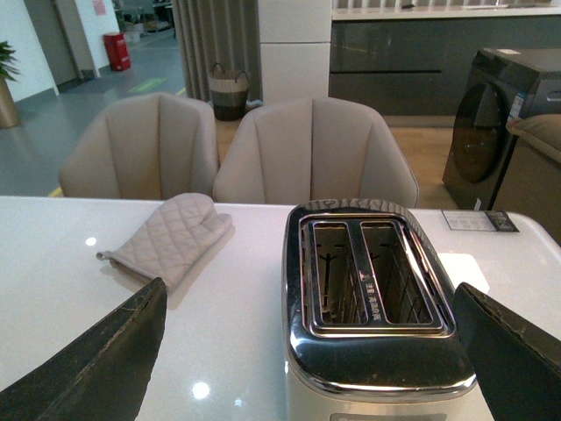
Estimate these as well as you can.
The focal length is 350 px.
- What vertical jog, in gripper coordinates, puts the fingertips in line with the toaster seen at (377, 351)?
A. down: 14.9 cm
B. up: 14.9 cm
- A
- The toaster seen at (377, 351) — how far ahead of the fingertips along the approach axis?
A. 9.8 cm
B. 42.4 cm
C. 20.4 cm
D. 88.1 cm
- A
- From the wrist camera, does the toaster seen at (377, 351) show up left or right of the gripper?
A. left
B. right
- B
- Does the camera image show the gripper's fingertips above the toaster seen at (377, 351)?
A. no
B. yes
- B
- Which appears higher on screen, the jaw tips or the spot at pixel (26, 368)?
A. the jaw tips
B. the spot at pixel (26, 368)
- A
